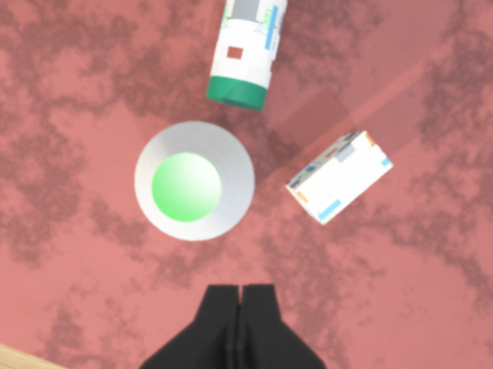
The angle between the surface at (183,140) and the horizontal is 60°.
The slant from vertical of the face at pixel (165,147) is 30°.
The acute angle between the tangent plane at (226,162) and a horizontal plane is 60°.
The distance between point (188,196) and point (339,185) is 141 millimeters.
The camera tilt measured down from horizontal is 86°.
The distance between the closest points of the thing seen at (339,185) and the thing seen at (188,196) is 31 millimeters.
